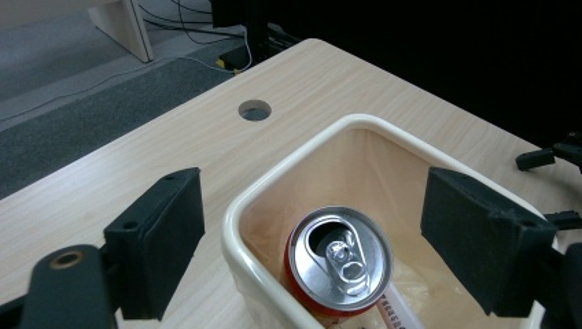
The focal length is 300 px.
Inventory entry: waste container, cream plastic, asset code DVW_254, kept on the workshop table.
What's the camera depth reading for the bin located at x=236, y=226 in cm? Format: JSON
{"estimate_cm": 16.0}
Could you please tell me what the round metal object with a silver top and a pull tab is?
It is an opened drink can.
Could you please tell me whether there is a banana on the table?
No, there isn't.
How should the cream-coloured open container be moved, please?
Hold it firmly by its sides and keep it upright so that its contents don't tip out.
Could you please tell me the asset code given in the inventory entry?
The asset code is DVW_254.
